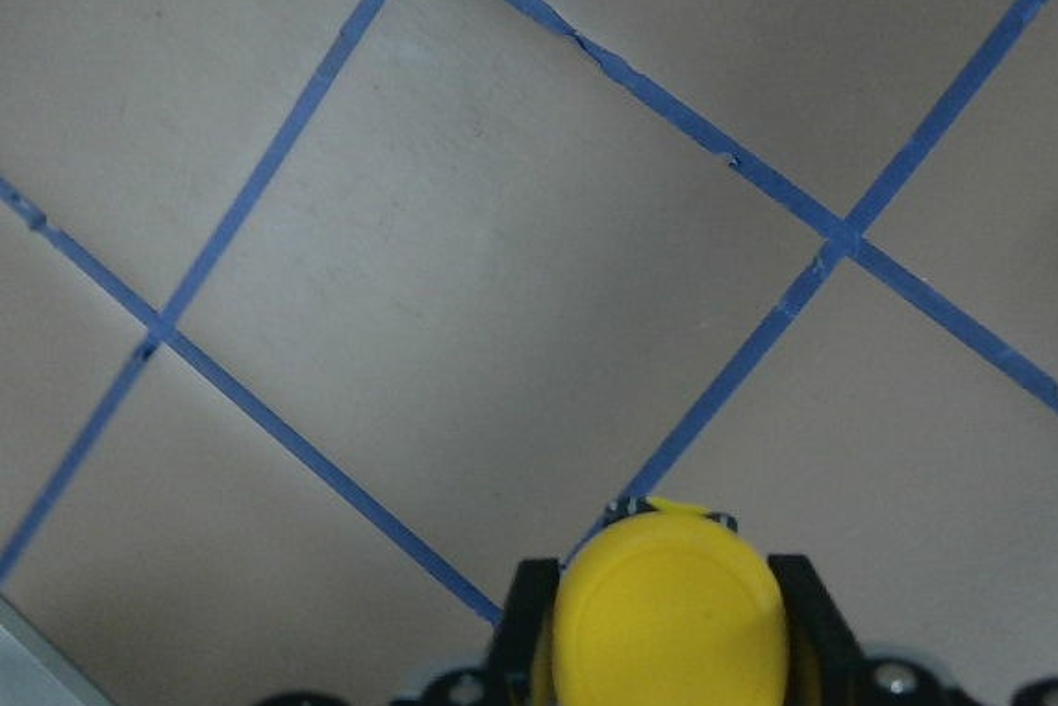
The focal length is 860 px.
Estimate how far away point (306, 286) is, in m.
0.423
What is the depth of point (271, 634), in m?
0.443
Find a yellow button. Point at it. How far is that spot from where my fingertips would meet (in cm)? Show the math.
Where the fingertips would meet: at (661, 616), depth: about 16.0 cm
Yellow button: at (669, 656), depth: about 14.0 cm
Ahead = object depth - fingertip depth = 14.0 - 16.0 = -2.0 cm
Right of the fingertips: about 0.0 cm
Down from the fingertips: about -0.1 cm
Straight-line distance = sqrt(ahead^2 + right^2 + down^2) = sqrt((-2.0)^2 + 0.0^2 + (-0.1)^2) = 2.0 cm
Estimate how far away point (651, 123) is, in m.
0.380
